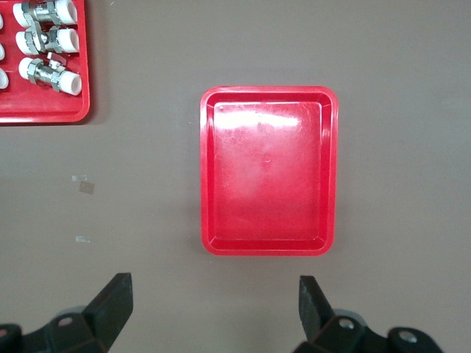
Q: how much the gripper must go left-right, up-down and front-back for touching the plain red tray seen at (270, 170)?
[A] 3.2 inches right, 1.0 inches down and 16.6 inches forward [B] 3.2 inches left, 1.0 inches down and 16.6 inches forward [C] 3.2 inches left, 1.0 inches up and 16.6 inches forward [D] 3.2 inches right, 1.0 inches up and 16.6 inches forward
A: D
